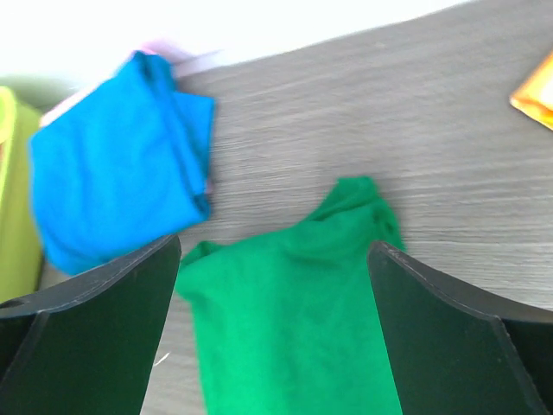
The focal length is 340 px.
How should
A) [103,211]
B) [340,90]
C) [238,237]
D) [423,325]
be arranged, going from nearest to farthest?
[423,325]
[340,90]
[238,237]
[103,211]

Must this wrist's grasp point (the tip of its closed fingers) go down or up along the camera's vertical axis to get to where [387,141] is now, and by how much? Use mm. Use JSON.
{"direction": "up", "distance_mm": 74}

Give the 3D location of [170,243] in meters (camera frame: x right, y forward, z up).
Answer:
(-0.044, 0.139, -0.015)

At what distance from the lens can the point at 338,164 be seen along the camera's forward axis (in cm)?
30.2

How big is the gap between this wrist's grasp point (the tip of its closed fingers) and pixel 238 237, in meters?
0.192

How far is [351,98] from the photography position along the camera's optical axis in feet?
1.004

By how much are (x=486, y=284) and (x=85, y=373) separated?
0.252 meters

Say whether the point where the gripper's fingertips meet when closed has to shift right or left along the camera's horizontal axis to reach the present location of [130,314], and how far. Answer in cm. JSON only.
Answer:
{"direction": "left", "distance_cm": 4.2}

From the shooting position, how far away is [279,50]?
1.149ft

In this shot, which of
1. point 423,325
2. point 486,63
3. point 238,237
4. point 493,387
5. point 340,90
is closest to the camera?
point 493,387

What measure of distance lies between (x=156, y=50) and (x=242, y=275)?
0.285 meters

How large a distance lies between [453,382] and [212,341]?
0.920ft

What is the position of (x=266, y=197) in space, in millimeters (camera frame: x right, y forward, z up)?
(-11, 330, 9)

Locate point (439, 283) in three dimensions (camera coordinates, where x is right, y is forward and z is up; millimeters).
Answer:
(45, 93, -21)

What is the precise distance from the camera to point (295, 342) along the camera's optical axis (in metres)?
0.276

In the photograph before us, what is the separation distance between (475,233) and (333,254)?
0.105m

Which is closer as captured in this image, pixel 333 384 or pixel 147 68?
pixel 333 384

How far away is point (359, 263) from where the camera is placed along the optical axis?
10.52 inches

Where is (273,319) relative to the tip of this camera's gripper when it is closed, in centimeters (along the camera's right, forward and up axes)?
(-0.1, 13.0, -7.5)

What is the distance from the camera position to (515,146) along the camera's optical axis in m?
0.244

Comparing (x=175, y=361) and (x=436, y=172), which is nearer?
(x=436, y=172)

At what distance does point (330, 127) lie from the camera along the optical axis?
31.1cm

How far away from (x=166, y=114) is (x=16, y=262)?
305mm

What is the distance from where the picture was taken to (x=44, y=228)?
38.4 cm

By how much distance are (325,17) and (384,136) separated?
0.450 feet

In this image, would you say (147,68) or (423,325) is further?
(147,68)

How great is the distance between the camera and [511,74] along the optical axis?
25.1 cm
